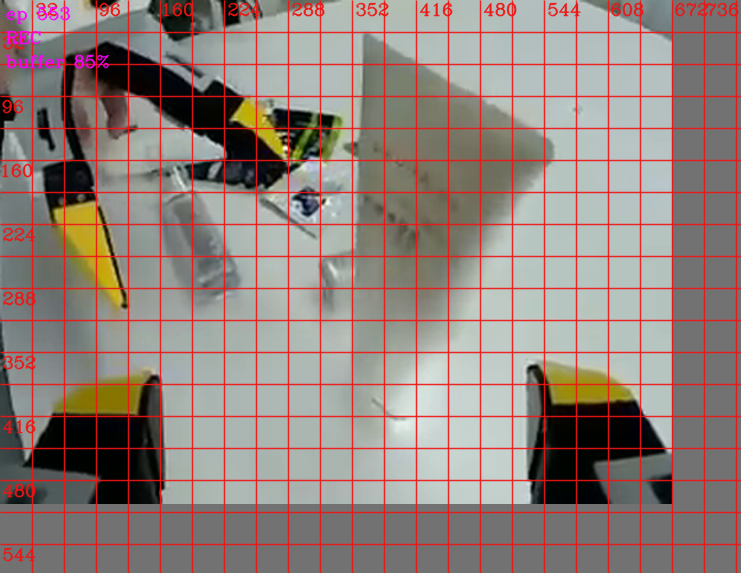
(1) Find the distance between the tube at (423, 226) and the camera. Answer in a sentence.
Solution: Along the camera's viewing axis, the tube at (423, 226) is 4.4 inches out.
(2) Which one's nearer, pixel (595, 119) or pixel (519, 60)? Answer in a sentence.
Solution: Comparing pixel (595, 119) and pixel (519, 60), the smaller distance from the camera belongs to pixel (595, 119).
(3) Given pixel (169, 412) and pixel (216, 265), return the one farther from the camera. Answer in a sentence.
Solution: For pixel (169, 412) versus pixel (216, 265), the deeper object is pixel (216, 265).
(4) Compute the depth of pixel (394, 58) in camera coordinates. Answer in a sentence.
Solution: The range from the camera to pixel (394, 58) is 3.8 inches.
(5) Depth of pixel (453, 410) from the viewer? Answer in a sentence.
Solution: Seen from the camera, pixel (453, 410) lies at a depth of 8.7 inches.
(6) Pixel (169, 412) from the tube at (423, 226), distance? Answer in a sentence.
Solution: The segment joining pixel (169, 412) and the tube at (423, 226) has a length of 7.4 inches.
